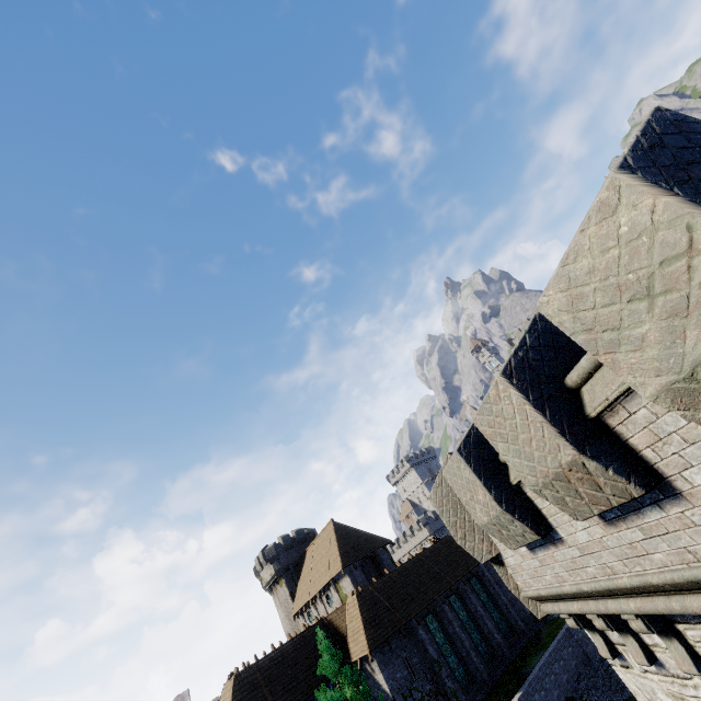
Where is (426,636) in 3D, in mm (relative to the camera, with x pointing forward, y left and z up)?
(24953, -5420, -20391)

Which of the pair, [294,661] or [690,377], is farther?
[294,661]

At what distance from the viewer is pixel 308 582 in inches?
1658

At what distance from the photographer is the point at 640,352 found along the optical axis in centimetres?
267

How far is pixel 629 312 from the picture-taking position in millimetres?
2627

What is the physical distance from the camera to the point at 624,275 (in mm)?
2545

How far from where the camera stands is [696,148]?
2.46 metres

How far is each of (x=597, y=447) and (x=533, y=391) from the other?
83 centimetres

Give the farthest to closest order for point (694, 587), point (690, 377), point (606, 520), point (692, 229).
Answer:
point (606, 520)
point (694, 587)
point (690, 377)
point (692, 229)

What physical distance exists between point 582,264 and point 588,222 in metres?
0.33

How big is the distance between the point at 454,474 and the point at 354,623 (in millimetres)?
25665

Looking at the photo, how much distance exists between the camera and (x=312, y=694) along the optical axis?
22766 millimetres

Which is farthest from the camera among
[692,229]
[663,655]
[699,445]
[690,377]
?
[663,655]

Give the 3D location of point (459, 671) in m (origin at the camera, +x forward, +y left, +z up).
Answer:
(24.61, -7.65, -22.57)

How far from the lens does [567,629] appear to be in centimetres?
2536

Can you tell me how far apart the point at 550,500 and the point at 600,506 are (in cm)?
66

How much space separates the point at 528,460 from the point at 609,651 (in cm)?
482

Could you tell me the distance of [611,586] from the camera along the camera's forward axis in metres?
4.80

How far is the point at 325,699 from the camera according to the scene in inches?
685

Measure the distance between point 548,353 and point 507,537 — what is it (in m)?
3.78

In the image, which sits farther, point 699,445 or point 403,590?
point 403,590

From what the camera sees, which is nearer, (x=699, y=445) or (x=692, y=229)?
(x=692, y=229)

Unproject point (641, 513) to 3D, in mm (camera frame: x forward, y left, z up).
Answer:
(3934, -3264, -1825)
